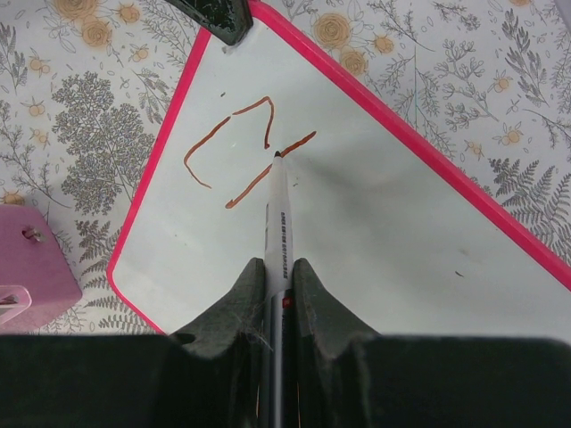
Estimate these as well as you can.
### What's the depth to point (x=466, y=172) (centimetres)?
39.8 centimetres

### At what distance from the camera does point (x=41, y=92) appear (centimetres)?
38.0 centimetres

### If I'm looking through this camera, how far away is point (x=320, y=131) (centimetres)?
17.3 centimetres

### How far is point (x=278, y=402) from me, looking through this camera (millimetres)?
88 millimetres

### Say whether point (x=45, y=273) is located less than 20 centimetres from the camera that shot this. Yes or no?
no

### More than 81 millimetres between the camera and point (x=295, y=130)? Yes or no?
yes

